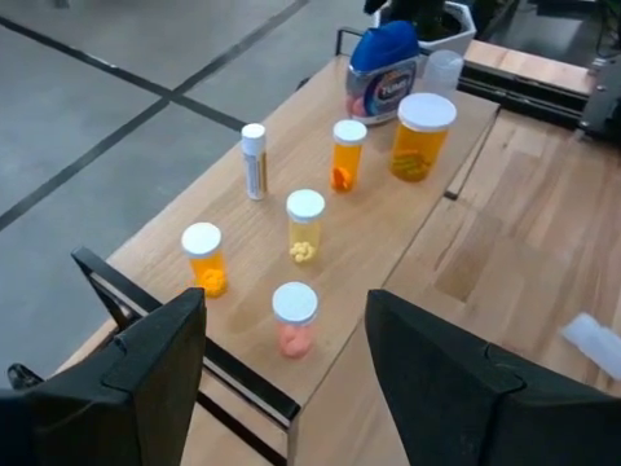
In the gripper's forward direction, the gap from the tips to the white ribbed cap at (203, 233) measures 17.2 cm.
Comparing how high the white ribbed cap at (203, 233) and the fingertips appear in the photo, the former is higher.
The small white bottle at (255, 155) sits 24.6 cm from the gripper's fingertips.
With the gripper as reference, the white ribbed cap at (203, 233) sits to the left.
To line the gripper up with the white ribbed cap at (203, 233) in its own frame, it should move 4.6 cm left and 4.0 cm down.
